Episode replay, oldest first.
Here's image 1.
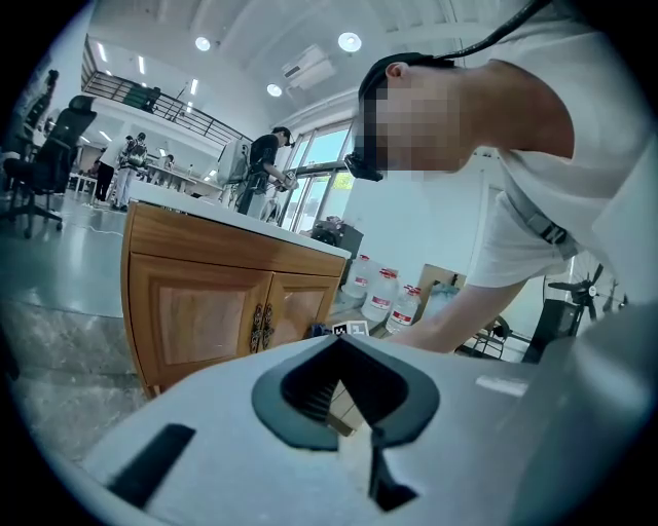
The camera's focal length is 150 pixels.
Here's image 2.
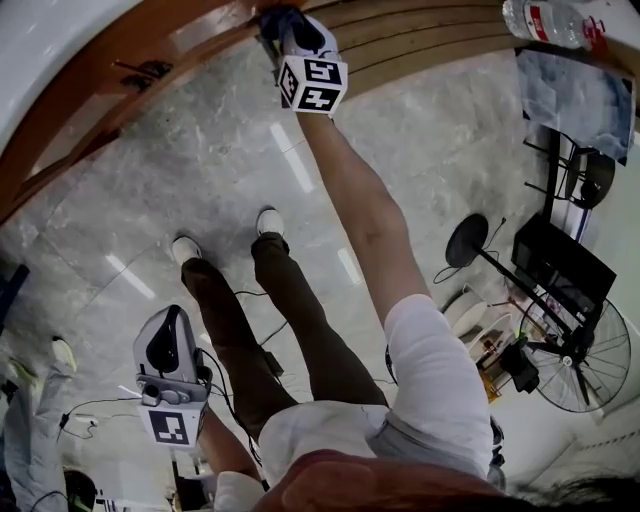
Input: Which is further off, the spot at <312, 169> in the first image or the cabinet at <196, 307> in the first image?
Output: the spot at <312, 169> in the first image
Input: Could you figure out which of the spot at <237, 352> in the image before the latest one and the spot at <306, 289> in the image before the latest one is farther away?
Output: the spot at <306, 289> in the image before the latest one
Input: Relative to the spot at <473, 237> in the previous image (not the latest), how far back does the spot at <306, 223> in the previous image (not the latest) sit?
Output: about 239.6 centimetres
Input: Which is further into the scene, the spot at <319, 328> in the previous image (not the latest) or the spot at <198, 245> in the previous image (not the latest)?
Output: the spot at <319, 328> in the previous image (not the latest)
